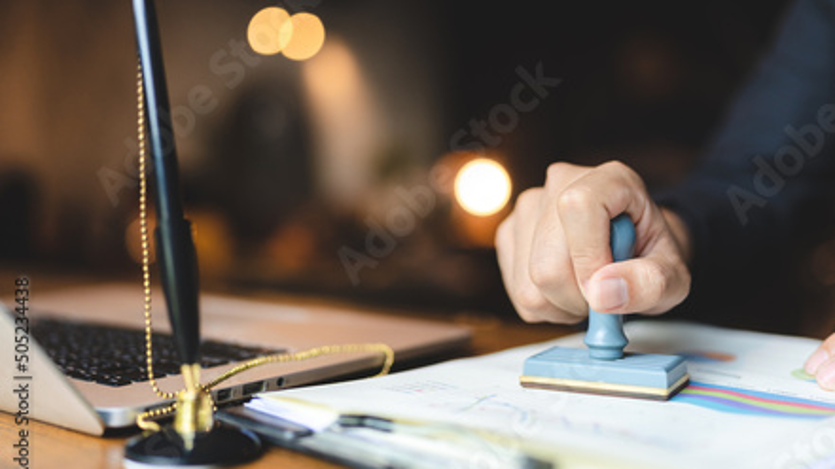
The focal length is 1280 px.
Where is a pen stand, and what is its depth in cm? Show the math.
Pixel: (190, 439)
Edges: (125, 456), (252, 434)
Span in the image = √((252 − 125)² + (456 − 434)²) = 129 px
True span ≈ 5.1 cm
Distance = focal length × true span / span in the image = 1280 × 5.1 / 129 = 50.6 cm
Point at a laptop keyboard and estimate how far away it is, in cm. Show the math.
Pixel: (124, 350)
Edges: (31, 335), (281, 352)
Span in the image = √((281 − 31)² + (352 − 335)²) = 251 px
True span ≈ 13.1 cm
Distance = focal length × true span / span in the image = 1280 × 13.1 / 251 = 66.8 cm
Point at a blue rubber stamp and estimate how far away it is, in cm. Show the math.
Pixel: (608, 352)
Edges: (595, 392), (633, 224)
Span in the image = √((633 − 595)² + (392 − 224)²) = 172 px
True span ≈ 7.8 cm
Distance = focal length × true span / span in the image = 1280 × 7.8 / 172 = 58.0 cm
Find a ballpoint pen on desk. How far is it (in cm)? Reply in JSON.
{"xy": [175, 271], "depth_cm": 51.1}
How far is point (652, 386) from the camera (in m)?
0.558
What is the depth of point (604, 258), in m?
0.606
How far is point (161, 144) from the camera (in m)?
0.505
